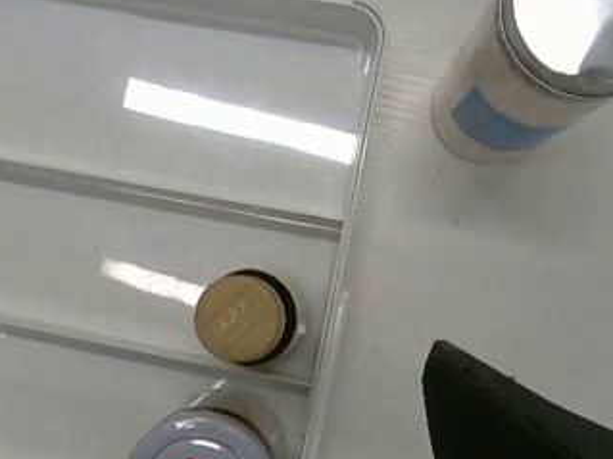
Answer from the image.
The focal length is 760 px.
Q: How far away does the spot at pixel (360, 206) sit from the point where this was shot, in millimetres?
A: about 402 mm
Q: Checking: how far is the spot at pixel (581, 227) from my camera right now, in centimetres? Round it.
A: about 40 cm
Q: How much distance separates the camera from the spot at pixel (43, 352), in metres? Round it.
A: about 0.39 m
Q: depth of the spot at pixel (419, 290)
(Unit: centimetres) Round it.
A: about 40 cm
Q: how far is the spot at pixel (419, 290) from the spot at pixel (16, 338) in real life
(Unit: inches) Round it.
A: about 8 in
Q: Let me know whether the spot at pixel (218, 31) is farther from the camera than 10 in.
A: yes
